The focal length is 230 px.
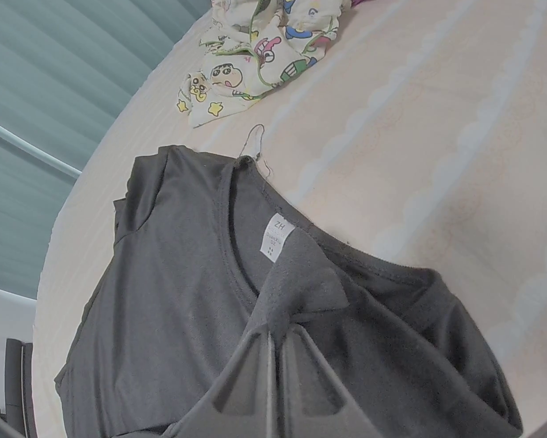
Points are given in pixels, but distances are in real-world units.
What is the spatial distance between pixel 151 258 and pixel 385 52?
0.32 metres

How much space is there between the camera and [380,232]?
0.415 ft

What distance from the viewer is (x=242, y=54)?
24.3 centimetres

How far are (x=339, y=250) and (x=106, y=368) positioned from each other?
30.2 centimetres

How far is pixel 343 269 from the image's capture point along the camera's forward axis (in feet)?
0.42

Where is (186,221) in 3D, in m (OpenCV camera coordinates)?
(-0.088, 0.003, 0.224)

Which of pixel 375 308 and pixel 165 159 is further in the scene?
pixel 165 159

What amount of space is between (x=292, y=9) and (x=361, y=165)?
0.21 metres

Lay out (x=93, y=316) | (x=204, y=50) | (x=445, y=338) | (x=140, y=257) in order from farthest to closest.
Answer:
(x=204, y=50), (x=93, y=316), (x=140, y=257), (x=445, y=338)

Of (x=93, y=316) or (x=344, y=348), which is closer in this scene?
(x=344, y=348)

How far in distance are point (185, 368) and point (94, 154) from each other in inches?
47.25

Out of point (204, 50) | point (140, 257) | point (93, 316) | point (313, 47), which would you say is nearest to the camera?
point (313, 47)

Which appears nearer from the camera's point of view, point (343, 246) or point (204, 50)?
point (343, 246)

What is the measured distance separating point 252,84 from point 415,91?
6.46 inches

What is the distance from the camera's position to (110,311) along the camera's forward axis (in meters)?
0.24

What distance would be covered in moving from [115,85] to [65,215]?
2.657 feet

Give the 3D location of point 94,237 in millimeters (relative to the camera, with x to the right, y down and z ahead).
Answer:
(-382, 44, 413)

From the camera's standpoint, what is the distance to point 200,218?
21.3 centimetres

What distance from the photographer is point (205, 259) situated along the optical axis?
0.19 meters

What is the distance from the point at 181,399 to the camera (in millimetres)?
149

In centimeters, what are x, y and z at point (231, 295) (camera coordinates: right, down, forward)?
(-3.1, 5.7, 16.4)

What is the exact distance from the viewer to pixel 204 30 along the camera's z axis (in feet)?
2.12

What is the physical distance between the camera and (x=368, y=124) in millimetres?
156
